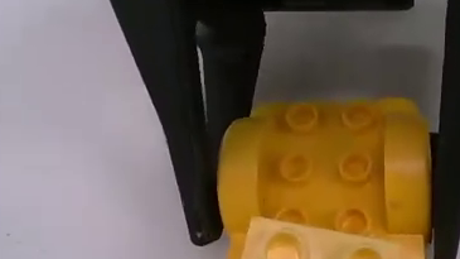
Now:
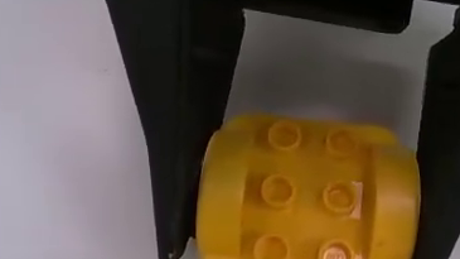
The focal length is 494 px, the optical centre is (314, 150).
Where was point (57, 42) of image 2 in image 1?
[108, 74]
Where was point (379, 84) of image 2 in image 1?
[405, 65]
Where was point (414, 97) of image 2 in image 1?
[441, 73]
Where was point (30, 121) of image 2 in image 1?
[89, 144]
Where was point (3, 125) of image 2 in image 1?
[66, 150]
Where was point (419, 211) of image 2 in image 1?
[431, 167]
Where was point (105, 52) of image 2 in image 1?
hidden
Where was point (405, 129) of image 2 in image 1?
[434, 105]
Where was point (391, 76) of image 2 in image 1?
[416, 56]
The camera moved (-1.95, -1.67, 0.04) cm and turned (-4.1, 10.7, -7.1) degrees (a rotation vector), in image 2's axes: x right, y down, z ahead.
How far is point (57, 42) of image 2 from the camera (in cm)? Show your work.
Same point in image 1: (108, 74)
Lens distortion: small
Corrected for the turn = (108, 74) rotated by (4.1, -10.7, 7.1) degrees = (0, -7)
Disparity in x = 0 - 57 = -57 px
Pixels from centre = 0 - 314 = -314 px
Depth = (focal length * move right - pixels from centre * move ahead) / disparity = (494 * (-1.95) - (-314) * 0.04) / (-57) = (-963.3 - (-12.56)) / (-57) = -950.74 / (-57) = 16.7 cm
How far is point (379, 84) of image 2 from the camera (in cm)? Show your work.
Same point in image 1: (405, 65)
Lens distortion: small
Corrected for the turn = (405, 65) rotated by (4.1, -10.7, 7.1) degrees = (324, 36)
Disparity in x = 324 - 379 = -55 px
Pixels from centre = 324 - 314 = 10 px
Depth = (focal length * move right - pixels from centre * move ahead) / disparity = (494 * (-1.95) - 10 * 0.04) / (-55) = (-963.3 - 0.4) / (-55) = -963.7 / (-55) = 17.5 cm
